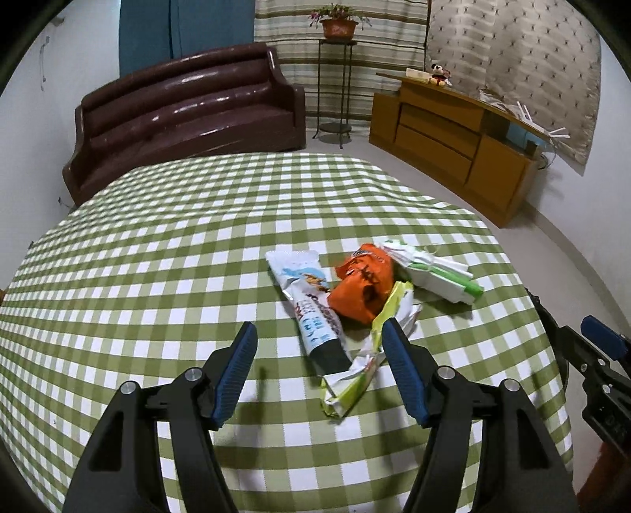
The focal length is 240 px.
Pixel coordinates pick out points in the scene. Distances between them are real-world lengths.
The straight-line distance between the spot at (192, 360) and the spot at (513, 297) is 25.4 centimetres.
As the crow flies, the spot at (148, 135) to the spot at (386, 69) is 194.1 centimetres.
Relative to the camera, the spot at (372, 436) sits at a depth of 10.5 centimetres.
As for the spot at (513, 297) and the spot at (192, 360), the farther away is the spot at (513, 297).
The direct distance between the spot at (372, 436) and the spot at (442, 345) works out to 7.7 centimetres.
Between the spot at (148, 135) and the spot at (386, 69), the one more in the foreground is the spot at (148, 135).
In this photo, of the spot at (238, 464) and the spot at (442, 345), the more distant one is the spot at (442, 345).
